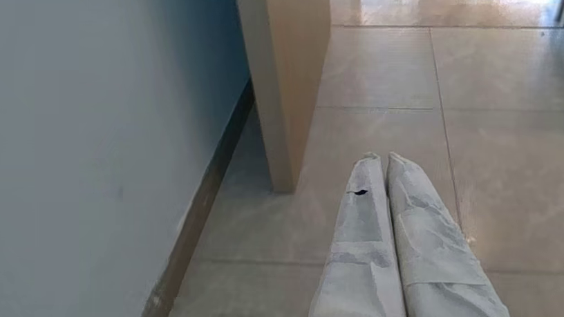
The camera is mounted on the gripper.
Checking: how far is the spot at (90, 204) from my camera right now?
about 69.1 cm
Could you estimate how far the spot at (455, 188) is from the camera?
about 107.4 cm
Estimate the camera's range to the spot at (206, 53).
about 114.5 cm
